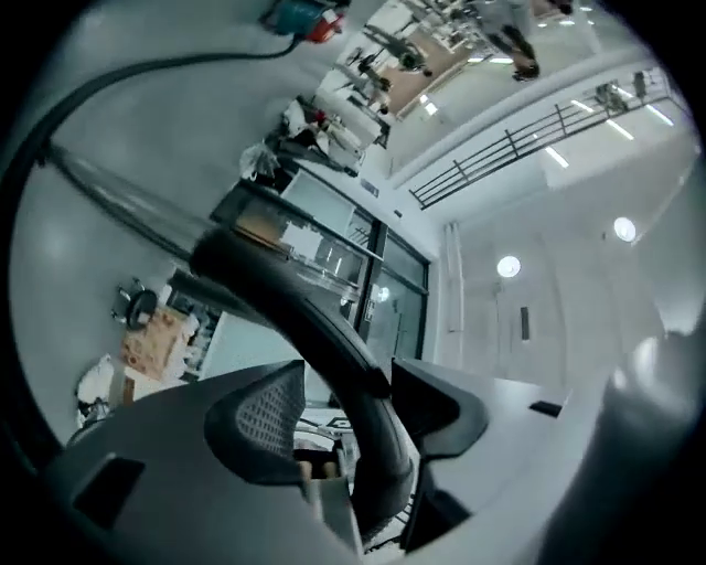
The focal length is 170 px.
Depth of the spot at pixel column 221, row 310 from the viewer? 1.59 m.
Is the spot at pixel column 385, row 313 more remote from the camera than the spot at pixel column 218, row 321? Yes.
Under 7 m from the camera, the spot at pixel column 442, row 205? Yes.
distance camera the spot at pixel column 334, row 134 2.19 m.
I'm checking: the spot at pixel column 252, row 328 further than 3 m from the camera? No.
Kindly provide the distance between the spot at pixel column 213, row 297 and the spot at pixel column 385, row 313. 2.79 m.
Camera-to-spot at pixel column 213, row 297 range? 1.56 m.
